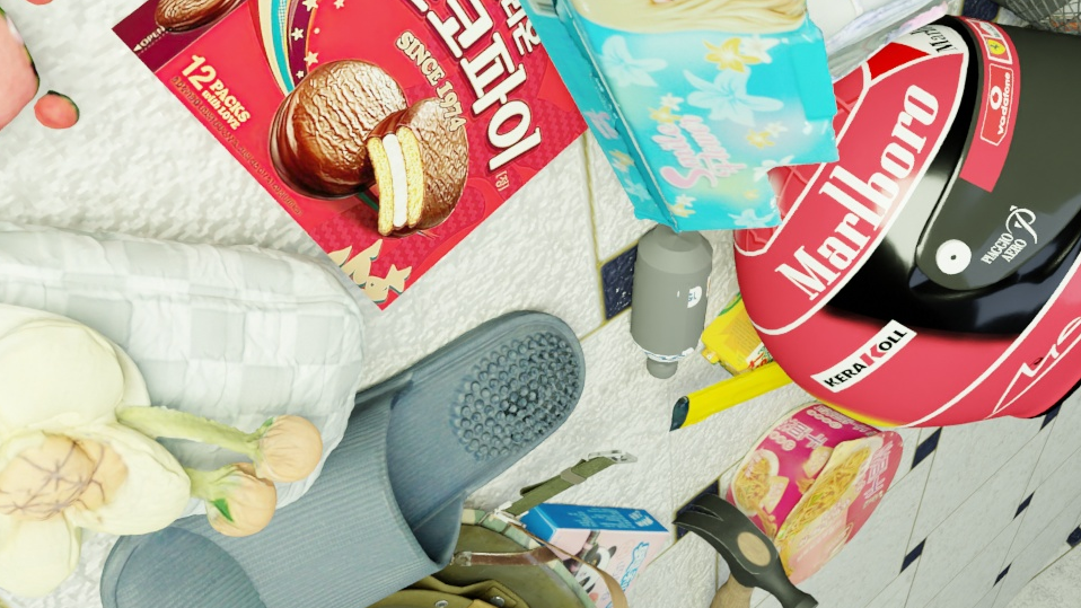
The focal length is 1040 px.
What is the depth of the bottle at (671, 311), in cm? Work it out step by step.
Edges: (676, 232), (659, 378)
Real size: about 9.0 cm
Size in pixels = sqrt((676 - 659)^2 + (378 - 232)^2) = 147 px
Depth = focal length * real size / size in pixels = 1040 * 9.0 / 147 = 63.7 cm
